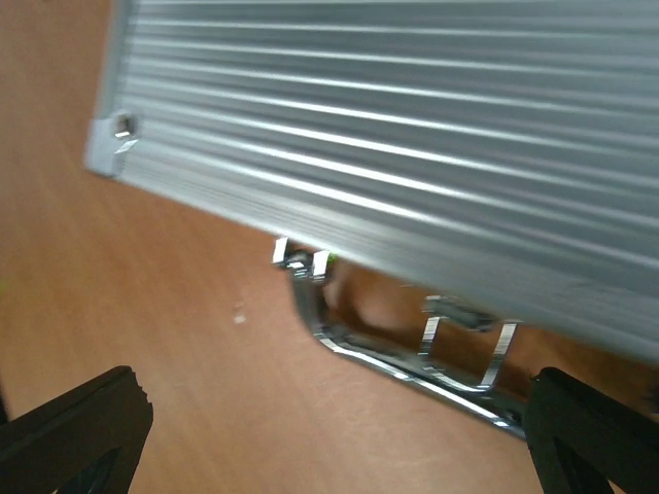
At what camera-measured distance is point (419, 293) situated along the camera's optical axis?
129 mm

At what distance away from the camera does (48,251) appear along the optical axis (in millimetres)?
242

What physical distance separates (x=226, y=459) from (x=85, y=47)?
0.230m

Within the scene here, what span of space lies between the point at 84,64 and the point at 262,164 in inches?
8.19

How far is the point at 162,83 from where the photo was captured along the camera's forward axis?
3.86 inches

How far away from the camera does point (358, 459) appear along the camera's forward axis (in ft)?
0.454

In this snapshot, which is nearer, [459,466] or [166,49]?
[166,49]

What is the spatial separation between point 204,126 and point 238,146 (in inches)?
0.45

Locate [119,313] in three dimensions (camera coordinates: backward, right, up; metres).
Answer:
(-0.206, -0.108, -0.035)

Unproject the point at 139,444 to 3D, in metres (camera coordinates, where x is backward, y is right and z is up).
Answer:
(-0.090, -0.043, -0.045)

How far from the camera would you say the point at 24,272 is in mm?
257

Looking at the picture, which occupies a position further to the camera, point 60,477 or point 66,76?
point 66,76

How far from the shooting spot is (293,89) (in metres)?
0.081

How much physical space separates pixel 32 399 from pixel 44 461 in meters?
0.243

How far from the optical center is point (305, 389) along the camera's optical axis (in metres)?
0.150

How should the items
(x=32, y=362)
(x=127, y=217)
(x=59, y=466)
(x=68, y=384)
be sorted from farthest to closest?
(x=32, y=362), (x=68, y=384), (x=127, y=217), (x=59, y=466)

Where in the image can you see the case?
[412, 124]

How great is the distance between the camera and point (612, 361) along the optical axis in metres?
0.102
